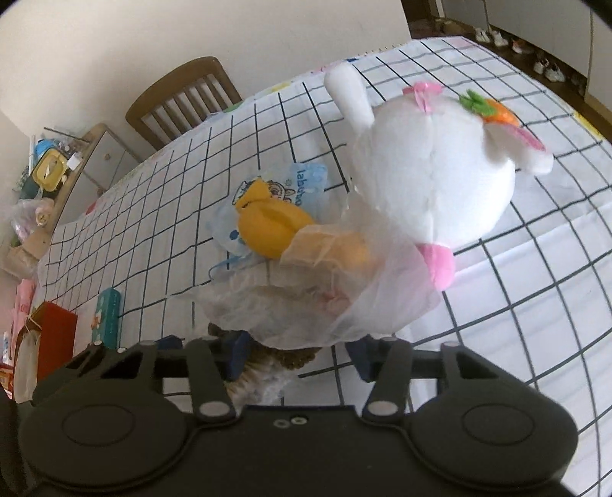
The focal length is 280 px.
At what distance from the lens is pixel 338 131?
267mm

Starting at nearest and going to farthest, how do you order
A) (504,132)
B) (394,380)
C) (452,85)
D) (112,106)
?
(394,380) < (504,132) < (452,85) < (112,106)

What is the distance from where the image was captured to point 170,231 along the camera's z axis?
0.304 meters

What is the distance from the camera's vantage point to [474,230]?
0.135m

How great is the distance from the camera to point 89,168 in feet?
2.510

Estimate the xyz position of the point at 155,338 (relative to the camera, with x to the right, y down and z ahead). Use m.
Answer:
(-0.135, 0.073, 0.237)

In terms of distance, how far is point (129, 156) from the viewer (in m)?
1.008

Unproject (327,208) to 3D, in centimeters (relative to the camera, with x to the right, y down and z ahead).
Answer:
(2.3, -4.2, 22.5)

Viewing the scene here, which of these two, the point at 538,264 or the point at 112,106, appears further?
the point at 112,106

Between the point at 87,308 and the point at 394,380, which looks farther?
the point at 87,308

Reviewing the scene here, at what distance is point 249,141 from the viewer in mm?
323

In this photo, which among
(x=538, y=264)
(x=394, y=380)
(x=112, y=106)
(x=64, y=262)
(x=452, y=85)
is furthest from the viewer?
(x=112, y=106)

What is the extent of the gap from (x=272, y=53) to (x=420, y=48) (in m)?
0.779

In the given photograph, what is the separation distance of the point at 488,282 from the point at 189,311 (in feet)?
0.759

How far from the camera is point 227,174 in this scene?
1.013 ft

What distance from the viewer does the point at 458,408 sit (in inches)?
2.02

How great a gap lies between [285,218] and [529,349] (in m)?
0.178

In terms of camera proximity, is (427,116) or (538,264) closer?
(427,116)

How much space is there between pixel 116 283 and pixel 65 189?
72.7 centimetres

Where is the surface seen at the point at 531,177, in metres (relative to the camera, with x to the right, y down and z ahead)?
(0.182, -0.065, 0.160)

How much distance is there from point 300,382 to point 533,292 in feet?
0.520

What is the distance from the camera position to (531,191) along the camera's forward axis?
0.513 feet

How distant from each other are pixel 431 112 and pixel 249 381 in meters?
0.174
